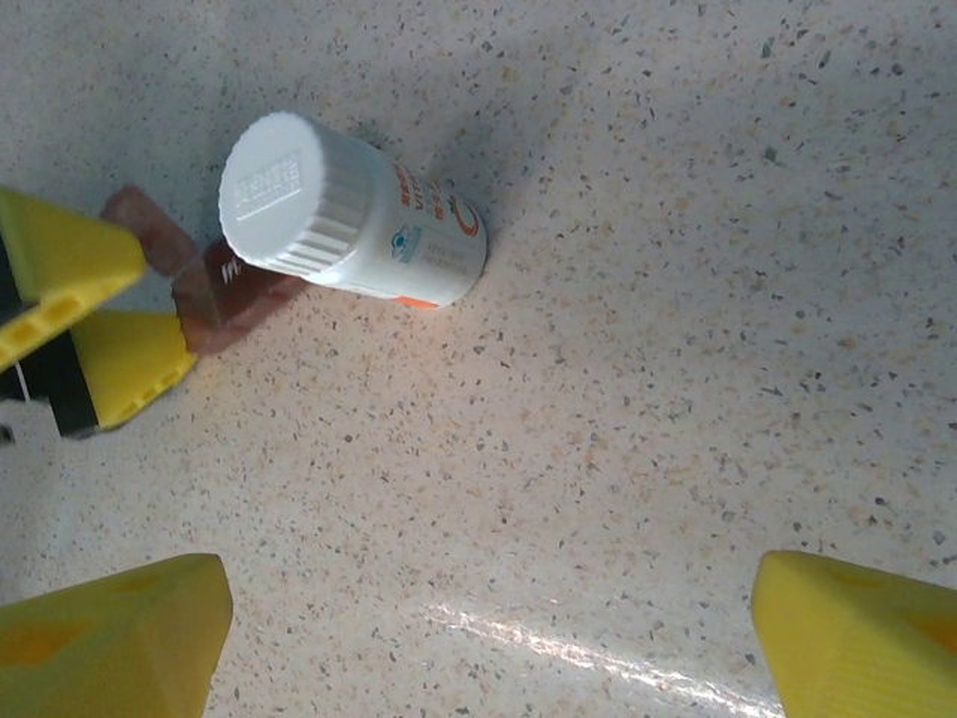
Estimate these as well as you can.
Query: As seen in this image, should the gripper go up or down to move toward the cap at 293,187? Answer in JSON.
Result: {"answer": "up"}
Query: what's the camera-frame offset from the bottle at 317,208 to the cap at 293,187 (left/right, up/down, forward/back)? Answer in inches. Count right and up and forward as positive. Answer in JSON.
Result: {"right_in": -0.3, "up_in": 0.2, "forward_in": 0.1}
